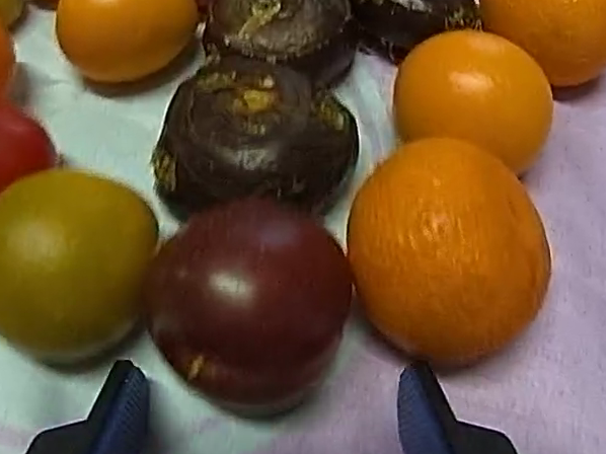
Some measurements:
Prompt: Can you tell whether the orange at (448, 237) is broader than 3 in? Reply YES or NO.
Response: NO.

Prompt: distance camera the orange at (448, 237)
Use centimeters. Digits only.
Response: 11

